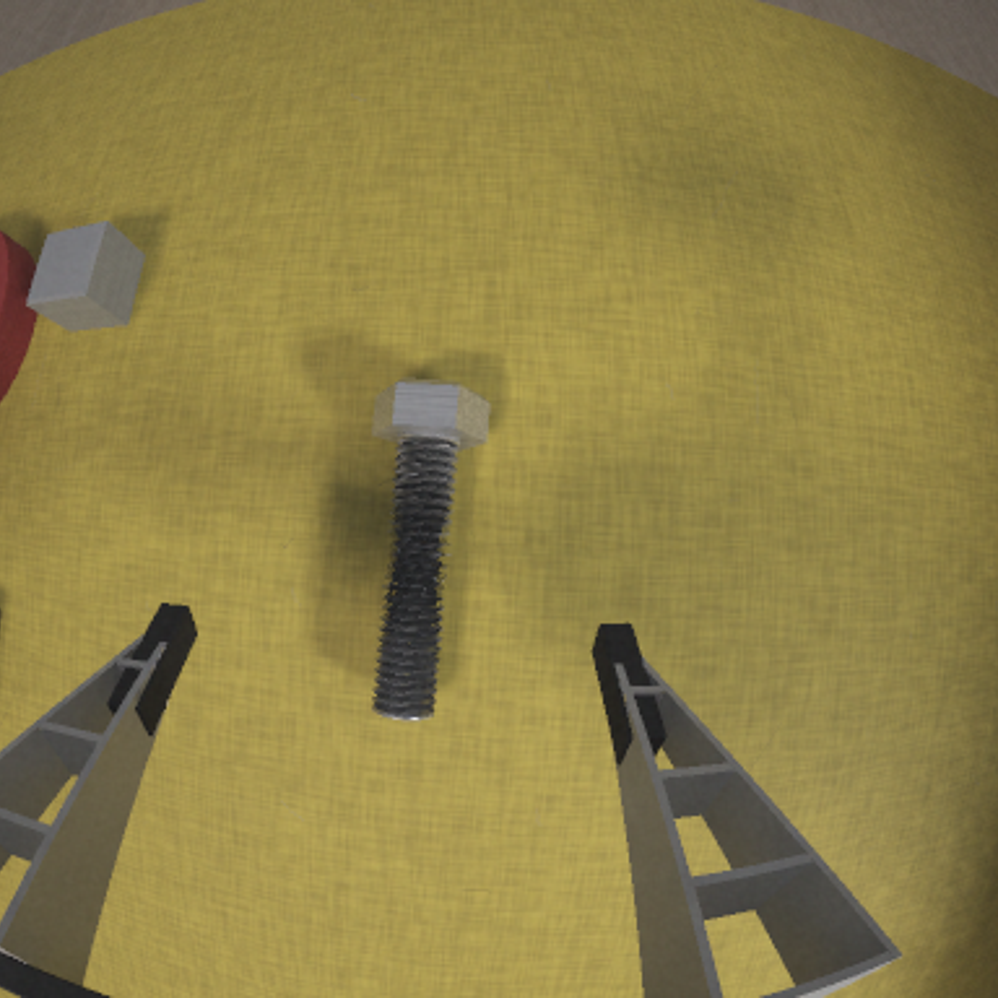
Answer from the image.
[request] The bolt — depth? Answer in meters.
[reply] Approximately 0.167 m.
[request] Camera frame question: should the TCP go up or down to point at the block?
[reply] Direction: up.
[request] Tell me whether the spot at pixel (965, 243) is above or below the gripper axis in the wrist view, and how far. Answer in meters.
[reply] You need 0.111 m up.
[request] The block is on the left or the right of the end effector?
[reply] The block? left.
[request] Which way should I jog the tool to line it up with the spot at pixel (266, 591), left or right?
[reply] I'm going with left.
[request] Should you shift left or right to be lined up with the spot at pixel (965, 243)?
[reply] The spot at pixel (965, 243)? right.
